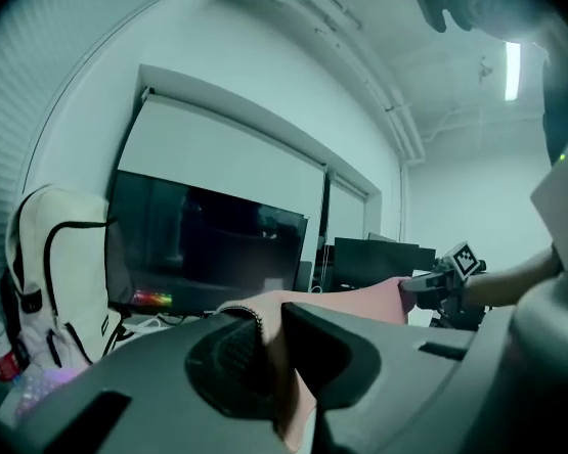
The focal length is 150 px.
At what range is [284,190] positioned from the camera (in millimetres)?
981

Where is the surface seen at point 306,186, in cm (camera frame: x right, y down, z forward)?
(16.5, -29.4, 110.3)

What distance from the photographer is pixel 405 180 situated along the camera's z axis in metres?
2.323

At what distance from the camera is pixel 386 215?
174.0 centimetres

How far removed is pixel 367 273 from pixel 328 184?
2.933ft

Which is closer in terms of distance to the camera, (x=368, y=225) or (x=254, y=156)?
(x=254, y=156)

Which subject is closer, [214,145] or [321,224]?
[214,145]

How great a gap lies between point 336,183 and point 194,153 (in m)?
1.192

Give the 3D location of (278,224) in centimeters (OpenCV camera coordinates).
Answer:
(-1.7, -0.9, 52.6)

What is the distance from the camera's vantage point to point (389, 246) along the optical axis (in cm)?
58.1

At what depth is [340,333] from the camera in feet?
0.202

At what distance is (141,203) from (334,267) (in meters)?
0.772

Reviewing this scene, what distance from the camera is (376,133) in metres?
1.681

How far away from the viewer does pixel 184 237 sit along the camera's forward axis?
0.361m

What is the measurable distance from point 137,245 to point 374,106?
8.631 feet

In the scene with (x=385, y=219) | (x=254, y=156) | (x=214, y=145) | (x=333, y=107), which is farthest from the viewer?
(x=385, y=219)

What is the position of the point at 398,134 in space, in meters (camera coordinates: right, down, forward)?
(1.705, -1.360, 1.809)

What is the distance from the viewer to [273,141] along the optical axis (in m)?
0.929

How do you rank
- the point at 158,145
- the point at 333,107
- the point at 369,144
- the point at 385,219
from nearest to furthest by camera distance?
the point at 158,145, the point at 333,107, the point at 369,144, the point at 385,219

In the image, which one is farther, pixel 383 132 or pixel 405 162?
pixel 405 162

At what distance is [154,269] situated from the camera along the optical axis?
0.319 meters

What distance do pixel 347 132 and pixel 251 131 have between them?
2.925 ft

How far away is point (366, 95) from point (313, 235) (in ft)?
6.240
